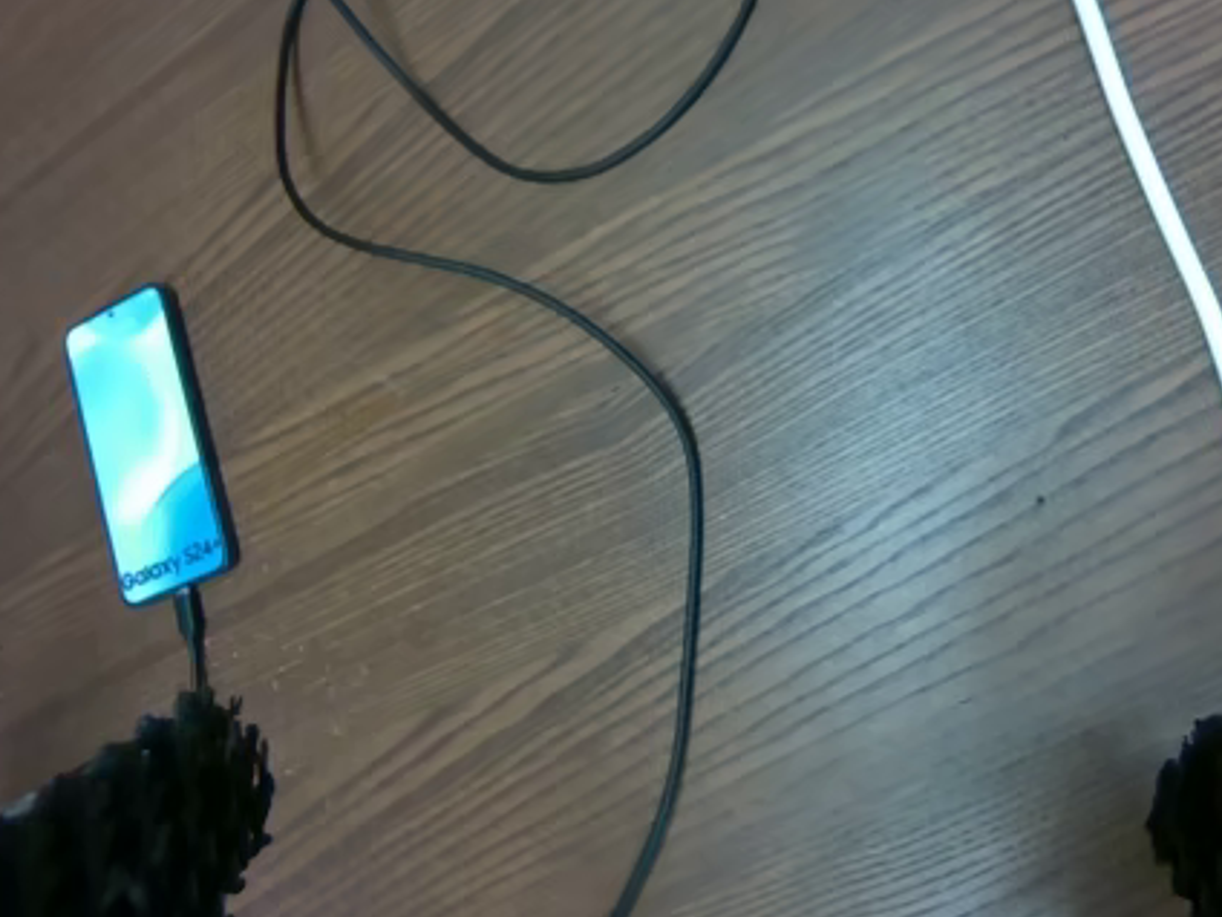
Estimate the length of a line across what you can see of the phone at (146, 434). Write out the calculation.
Actual size ≈ 15.6 cm
Endpoints: (116, 303), (182, 586)
Size in the image = √((182 − 116)² + (586 − 303)²) = 291 px
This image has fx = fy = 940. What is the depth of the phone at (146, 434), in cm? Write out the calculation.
Depth = focal length × actual size / size in the image = 940 × 15.6 / 291 = 50.4 cm
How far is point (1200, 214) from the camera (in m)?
0.344
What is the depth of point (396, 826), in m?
0.437
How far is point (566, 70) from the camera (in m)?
0.428
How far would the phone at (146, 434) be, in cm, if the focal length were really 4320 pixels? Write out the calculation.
Depth = focal length × actual size / size in the image = 4320 × 15.6 / 291 = 231.6 cm
